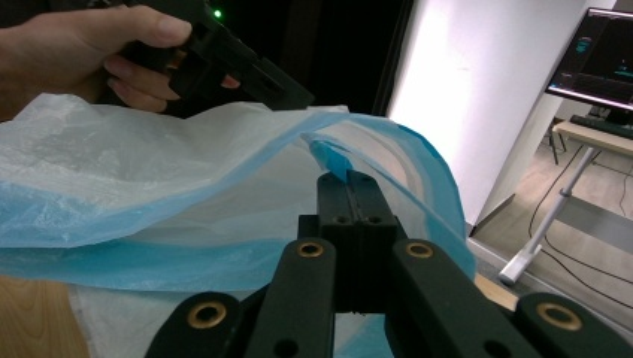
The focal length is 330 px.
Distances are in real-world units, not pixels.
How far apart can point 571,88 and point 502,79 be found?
0.913 ft

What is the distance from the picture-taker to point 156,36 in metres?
0.195

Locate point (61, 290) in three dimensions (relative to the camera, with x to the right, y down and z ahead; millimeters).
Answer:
(-274, 121, 347)

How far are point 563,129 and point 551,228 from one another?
1133 millimetres

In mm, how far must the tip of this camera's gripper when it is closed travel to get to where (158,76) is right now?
176

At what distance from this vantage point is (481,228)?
188.0cm

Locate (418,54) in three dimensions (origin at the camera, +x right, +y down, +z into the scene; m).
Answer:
(0.551, -0.664, 1.730)

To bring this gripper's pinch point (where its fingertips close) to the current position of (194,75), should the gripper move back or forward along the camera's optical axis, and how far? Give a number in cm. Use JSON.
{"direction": "forward", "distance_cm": 11.0}

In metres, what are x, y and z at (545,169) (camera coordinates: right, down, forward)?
(2.227, -0.089, 3.120)

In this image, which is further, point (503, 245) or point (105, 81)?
point (503, 245)

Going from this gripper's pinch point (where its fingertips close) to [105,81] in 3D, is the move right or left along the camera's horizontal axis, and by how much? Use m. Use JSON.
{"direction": "left", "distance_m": 0.155}

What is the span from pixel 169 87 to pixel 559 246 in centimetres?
230.3

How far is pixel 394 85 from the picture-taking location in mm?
1866

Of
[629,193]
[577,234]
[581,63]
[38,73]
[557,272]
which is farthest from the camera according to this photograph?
[629,193]

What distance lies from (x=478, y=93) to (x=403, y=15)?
0.553 metres

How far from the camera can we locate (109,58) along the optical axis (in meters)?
0.208

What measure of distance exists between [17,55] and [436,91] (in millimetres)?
1781

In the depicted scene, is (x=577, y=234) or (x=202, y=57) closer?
(x=202, y=57)

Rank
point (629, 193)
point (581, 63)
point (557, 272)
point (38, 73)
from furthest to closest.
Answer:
point (629, 193) > point (557, 272) > point (581, 63) > point (38, 73)

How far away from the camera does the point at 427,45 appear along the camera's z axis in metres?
1.689

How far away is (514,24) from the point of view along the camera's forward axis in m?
1.438

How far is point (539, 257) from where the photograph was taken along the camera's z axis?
1749 mm

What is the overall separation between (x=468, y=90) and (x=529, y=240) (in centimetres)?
95.1

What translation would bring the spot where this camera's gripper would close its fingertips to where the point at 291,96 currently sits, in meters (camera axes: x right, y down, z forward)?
(-0.026, -0.066, 0.122)

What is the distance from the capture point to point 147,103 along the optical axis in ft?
0.739

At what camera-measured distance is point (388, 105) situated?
1.918m

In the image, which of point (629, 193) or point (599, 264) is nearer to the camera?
point (599, 264)
